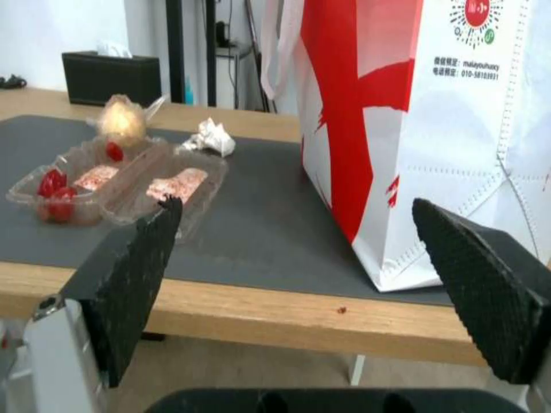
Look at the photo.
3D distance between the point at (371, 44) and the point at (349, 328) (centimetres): 19.9
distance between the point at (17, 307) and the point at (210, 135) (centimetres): 33.3
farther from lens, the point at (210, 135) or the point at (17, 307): point at (210, 135)
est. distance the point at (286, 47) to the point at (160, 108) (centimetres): 57.9
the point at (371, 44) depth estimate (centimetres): 25.0
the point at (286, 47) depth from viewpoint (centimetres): 30.3
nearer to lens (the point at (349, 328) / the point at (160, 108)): point at (349, 328)
